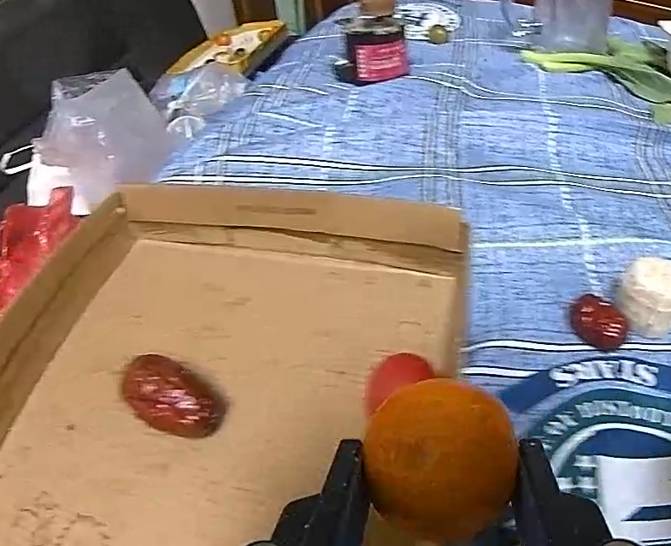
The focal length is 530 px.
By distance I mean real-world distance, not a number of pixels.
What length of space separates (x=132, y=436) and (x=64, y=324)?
0.086m

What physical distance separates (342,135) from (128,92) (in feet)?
1.771

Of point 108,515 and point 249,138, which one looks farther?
point 249,138

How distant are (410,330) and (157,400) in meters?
0.116

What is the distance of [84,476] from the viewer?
0.620ft

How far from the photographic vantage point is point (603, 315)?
0.211 metres

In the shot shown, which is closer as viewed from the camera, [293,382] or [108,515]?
[108,515]

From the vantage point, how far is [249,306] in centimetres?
25.7

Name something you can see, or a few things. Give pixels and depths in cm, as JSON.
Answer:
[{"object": "jaw-gripped orange", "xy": [441, 461], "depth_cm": 9.8}]

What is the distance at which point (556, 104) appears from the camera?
1.296ft

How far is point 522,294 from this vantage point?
24.8 centimetres

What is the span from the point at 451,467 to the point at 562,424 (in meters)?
0.114

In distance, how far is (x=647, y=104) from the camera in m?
0.395

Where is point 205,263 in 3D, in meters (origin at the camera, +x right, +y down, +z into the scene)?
(-0.072, -0.006, 0.286)

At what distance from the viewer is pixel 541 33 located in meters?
0.462

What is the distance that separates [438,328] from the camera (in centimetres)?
23.8

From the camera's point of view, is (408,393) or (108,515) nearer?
(408,393)

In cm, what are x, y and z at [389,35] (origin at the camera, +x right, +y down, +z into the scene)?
(3.9, -20.6, 42.3)
